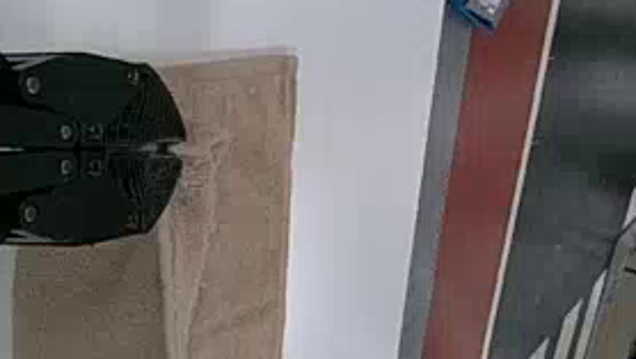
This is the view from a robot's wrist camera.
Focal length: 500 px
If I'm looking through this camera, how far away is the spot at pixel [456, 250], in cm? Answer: 276.0 cm.
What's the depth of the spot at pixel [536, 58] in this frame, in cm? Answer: 271.1 cm.
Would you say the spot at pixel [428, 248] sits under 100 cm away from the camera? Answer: No.
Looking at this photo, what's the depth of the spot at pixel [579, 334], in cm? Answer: 560.5 cm.
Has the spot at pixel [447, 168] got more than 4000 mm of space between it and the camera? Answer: No.
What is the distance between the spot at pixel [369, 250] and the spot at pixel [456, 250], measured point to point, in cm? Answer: 239.1 cm.
